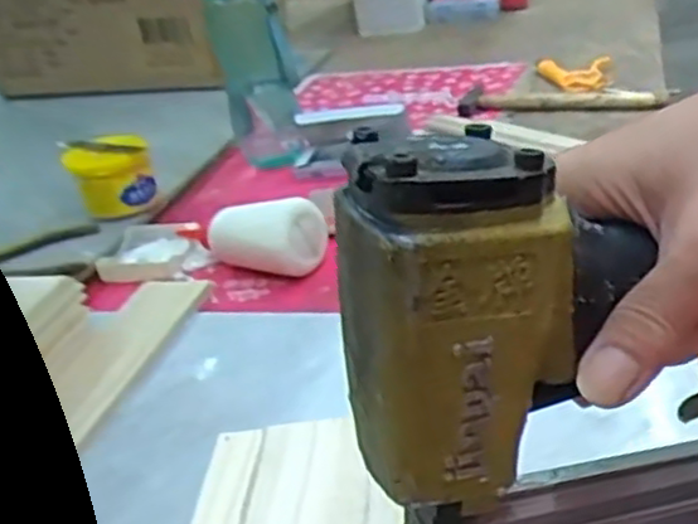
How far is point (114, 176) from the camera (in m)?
0.777
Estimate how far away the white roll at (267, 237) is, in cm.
71.1
